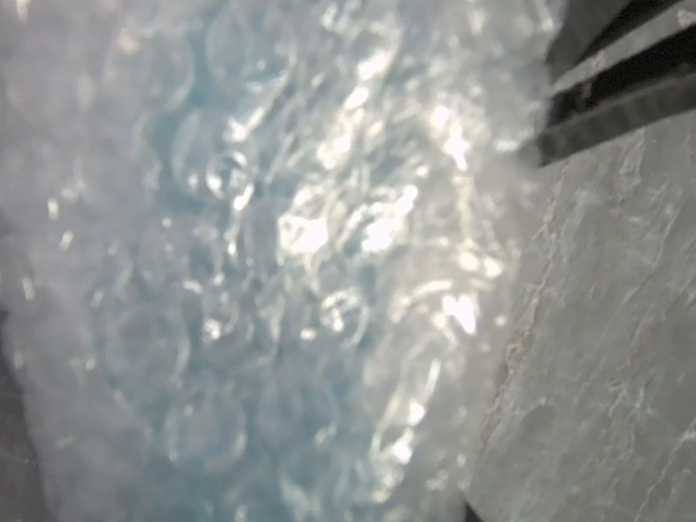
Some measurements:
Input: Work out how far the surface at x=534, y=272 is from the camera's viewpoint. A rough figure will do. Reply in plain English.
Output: The distance between the lens and the surface at x=534, y=272 is 150 millimetres.
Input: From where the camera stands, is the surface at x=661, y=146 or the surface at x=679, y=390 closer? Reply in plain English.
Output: Of the surface at x=661, y=146 and the surface at x=679, y=390, the camera is closer to the surface at x=661, y=146.
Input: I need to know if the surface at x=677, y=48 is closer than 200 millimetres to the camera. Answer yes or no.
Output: yes
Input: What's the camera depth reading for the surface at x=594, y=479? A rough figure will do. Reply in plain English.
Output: The camera's distance to the surface at x=594, y=479 comes out to 184 millimetres.
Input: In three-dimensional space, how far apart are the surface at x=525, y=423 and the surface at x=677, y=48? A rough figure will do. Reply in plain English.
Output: A straight line from the surface at x=525, y=423 to the surface at x=677, y=48 would be 119 millimetres long.
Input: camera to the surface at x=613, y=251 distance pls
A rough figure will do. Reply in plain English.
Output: In this image, the depth of the surface at x=613, y=251 is roughly 160 millimetres.
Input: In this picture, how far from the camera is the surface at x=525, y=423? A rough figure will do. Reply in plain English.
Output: The depth at the surface at x=525, y=423 is 165 millimetres.
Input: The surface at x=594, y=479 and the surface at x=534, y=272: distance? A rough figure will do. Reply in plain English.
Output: Between the surface at x=594, y=479 and the surface at x=534, y=272, the distance is 83 millimetres.
